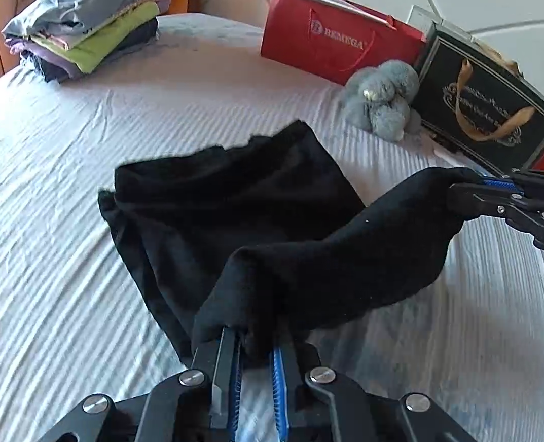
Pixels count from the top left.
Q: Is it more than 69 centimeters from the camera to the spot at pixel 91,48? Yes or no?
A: no
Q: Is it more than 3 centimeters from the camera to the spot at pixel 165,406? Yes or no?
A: yes
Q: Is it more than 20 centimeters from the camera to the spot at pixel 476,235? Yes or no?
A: yes
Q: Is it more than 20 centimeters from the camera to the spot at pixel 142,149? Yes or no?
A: yes
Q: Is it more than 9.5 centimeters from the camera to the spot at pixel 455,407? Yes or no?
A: yes
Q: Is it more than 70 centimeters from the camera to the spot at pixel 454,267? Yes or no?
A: no
